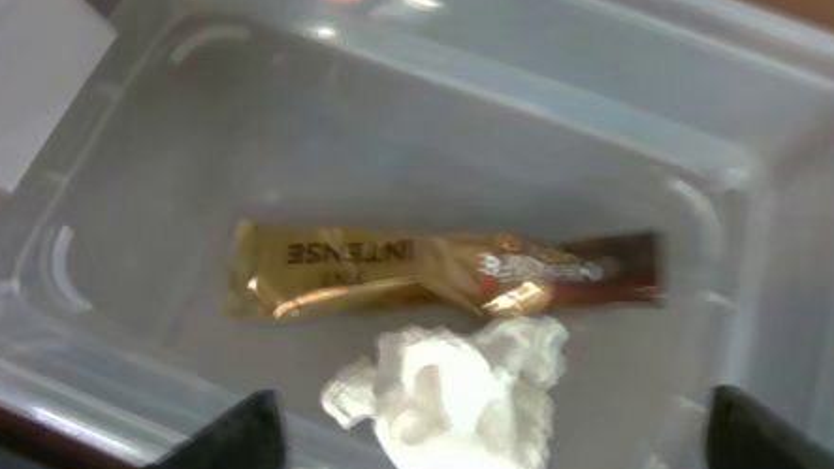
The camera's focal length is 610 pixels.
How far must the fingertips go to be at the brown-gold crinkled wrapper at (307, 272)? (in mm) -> 172 mm
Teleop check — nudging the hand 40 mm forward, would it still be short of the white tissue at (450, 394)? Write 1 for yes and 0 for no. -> 1
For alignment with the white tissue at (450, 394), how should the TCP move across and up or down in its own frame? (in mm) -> 15 mm to the left; 67 mm down
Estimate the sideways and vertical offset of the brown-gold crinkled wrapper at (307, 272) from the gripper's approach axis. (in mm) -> 78 mm to the left; 61 mm down
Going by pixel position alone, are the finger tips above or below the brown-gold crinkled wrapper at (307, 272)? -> below
